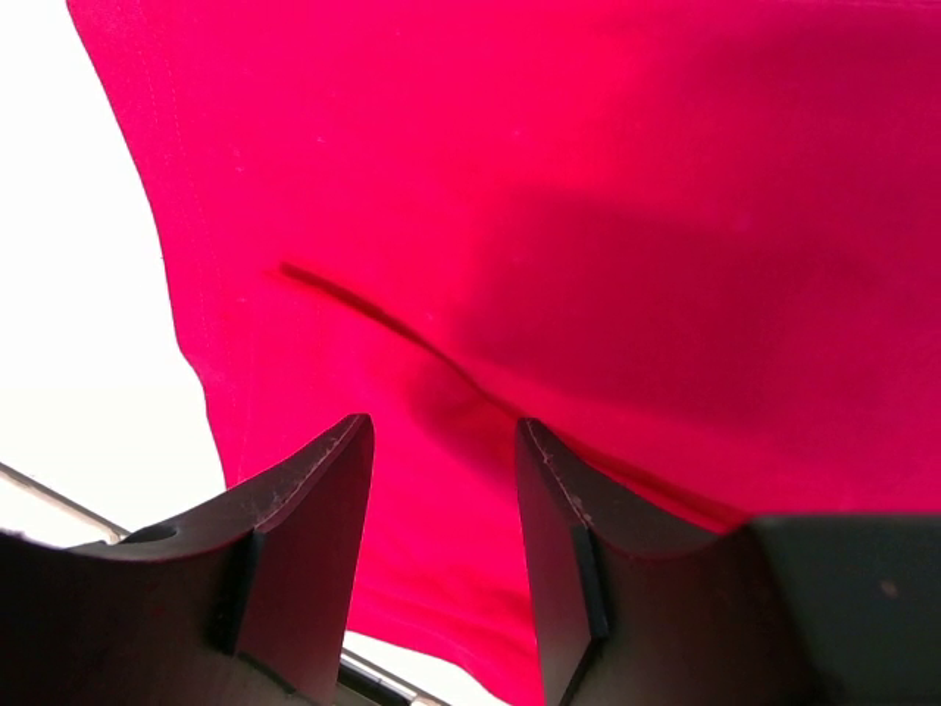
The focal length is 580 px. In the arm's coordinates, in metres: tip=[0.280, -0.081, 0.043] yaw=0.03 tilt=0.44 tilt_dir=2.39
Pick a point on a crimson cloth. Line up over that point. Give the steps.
Crimson cloth: at (635, 224)
Where the gripper would land: (471, 377)
Error right in the picture ≈ 0.039 m
Error up in the picture ≈ 0.051 m
Picture right, in the arm's axes = (cos(yaw), sin(yaw)) = (cos(0.03), sin(0.03)) = (1.000, 0.030)
Picture up, in the arm's axes = (-sin(yaw), cos(yaw)) = (-0.030, 1.000)
Move = error right * picture right + error up * picture up = 0.039 * (1.000, 0.030) + 0.051 * (-0.030, 1.000) = (0.037, 0.052) m
Target = tip + move = (0.280, -0.081) + (0.037, 0.052) = (0.317, -0.029) m
Distance to move = sqrt(0.037^2 + 0.052^2) = 0.064 m
Lined up to begin with (within 0.02 m)? 0.064 >= 0.02, so no
